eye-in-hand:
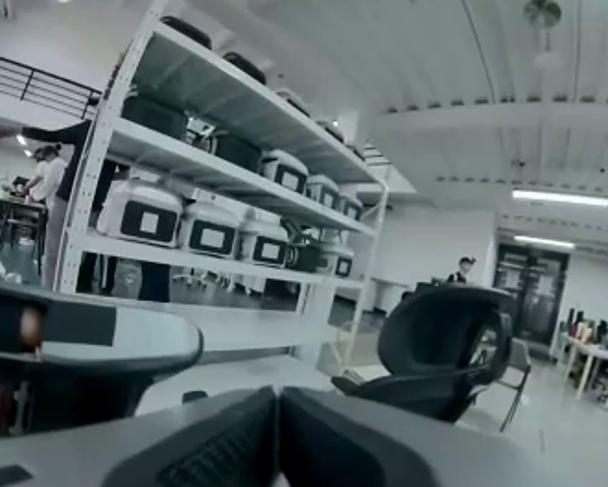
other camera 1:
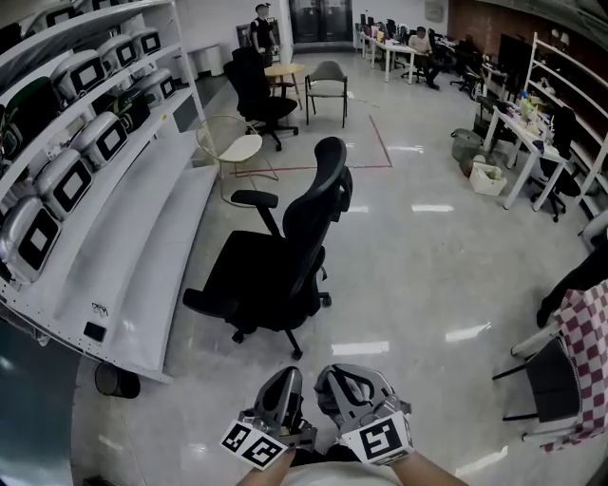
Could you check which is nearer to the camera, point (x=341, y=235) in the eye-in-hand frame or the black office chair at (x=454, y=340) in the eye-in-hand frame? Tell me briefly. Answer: The closer one is the black office chair at (x=454, y=340) in the eye-in-hand frame.
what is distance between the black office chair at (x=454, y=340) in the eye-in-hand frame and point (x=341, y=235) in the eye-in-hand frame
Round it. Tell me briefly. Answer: Around 2.1 meters.
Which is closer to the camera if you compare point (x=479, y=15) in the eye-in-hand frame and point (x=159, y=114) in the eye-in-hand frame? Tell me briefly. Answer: Point (x=159, y=114) in the eye-in-hand frame sits closer.
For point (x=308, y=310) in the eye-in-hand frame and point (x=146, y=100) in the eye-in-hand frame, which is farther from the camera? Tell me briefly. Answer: I think point (x=308, y=310) in the eye-in-hand frame.
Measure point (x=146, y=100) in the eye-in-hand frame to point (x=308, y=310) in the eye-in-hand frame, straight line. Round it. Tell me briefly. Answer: I get 2.2 meters.
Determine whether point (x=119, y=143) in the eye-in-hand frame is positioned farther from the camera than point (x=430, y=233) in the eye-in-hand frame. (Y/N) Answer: N
